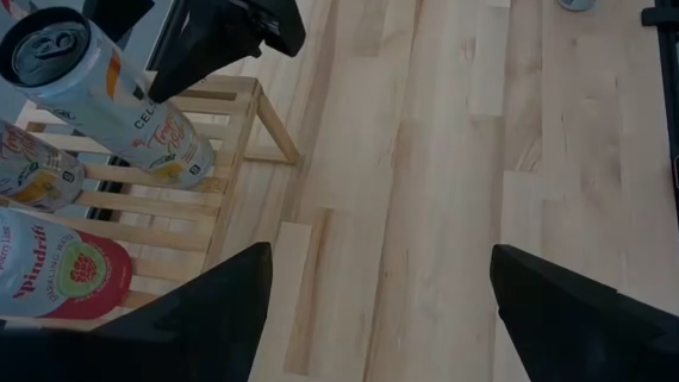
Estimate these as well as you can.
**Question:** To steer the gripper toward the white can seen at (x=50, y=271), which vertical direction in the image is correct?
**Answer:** Down.

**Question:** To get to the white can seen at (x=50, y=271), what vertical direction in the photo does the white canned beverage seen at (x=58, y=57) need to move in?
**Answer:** Down.

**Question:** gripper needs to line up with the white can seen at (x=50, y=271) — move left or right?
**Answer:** Left.

